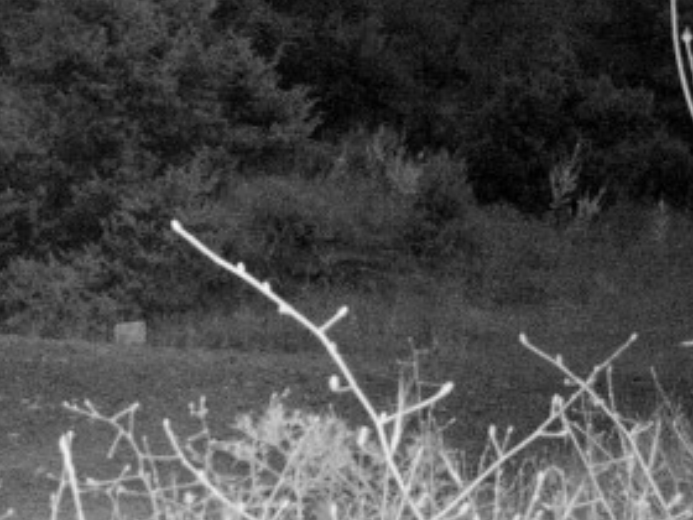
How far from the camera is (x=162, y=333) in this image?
1292 cm

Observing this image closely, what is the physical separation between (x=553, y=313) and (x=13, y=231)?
504 cm

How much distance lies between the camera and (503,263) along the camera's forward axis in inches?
642

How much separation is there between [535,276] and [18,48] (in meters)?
5.96

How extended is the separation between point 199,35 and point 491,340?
566 centimetres

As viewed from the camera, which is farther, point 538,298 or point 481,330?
point 538,298

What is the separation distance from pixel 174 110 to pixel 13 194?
187cm

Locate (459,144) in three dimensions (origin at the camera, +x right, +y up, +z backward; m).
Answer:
(1.49, 1.54, -21.73)

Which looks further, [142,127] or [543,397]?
[142,127]

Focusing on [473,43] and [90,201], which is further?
[473,43]

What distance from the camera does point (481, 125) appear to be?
21406 millimetres

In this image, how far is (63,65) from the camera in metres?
15.9

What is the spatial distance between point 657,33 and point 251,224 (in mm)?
12283

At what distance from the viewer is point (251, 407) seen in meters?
8.65

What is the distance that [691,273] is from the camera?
16690mm

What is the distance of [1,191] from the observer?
602 inches

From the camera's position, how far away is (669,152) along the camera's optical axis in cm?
2052

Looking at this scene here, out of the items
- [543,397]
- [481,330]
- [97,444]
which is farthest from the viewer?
[481,330]

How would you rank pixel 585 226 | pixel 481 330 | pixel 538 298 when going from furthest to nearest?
1. pixel 585 226
2. pixel 538 298
3. pixel 481 330

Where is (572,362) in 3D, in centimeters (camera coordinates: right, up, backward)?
(158, -72, -1165)

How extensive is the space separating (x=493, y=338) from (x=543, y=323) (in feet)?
3.65

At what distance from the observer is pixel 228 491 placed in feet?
17.5

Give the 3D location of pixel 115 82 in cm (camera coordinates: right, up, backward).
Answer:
(-227, 175, -1570)
